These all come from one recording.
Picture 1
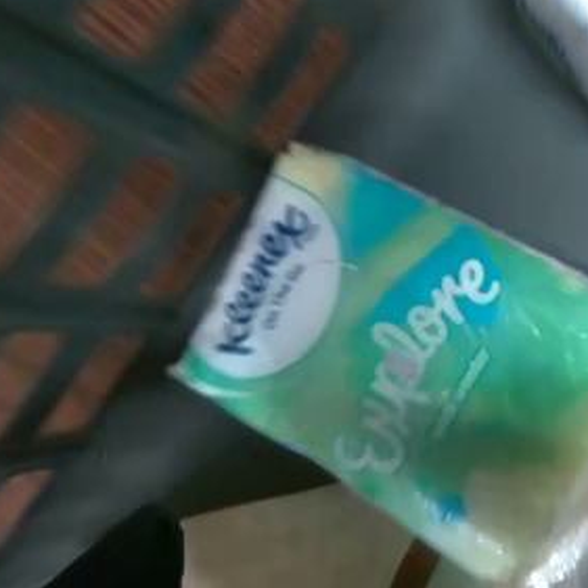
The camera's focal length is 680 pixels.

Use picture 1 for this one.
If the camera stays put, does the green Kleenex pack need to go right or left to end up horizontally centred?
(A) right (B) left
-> (B)
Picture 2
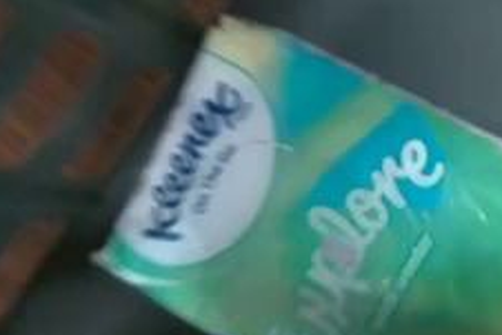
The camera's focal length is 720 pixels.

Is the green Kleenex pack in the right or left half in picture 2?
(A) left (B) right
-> (B)
